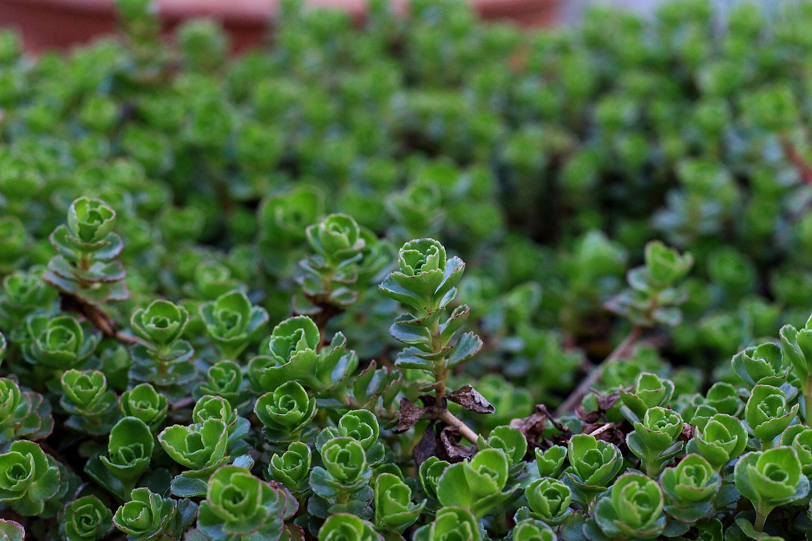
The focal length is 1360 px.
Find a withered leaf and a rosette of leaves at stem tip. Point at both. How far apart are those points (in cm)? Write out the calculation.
Withered leaf: at (471, 399), depth: about 32.2 cm
Rosette of leaves at stem tip: at (428, 307), depth: about 30.9 cm
Difference across the image: about 2.5 cm
Depth difference = 32.2 - 30.9 = 1.3 cm
Distance = sqrt(difference across the image^2 + depth difference^2) = sqrt(2.5^2 + 1.3^2) = 2.8 cm
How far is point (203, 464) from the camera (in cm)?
30.2
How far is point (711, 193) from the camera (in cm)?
47.8
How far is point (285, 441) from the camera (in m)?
0.32
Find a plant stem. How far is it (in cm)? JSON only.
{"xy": [599, 370], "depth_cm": 40.4}
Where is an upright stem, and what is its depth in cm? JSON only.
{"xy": [441, 384], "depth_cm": 32.2}
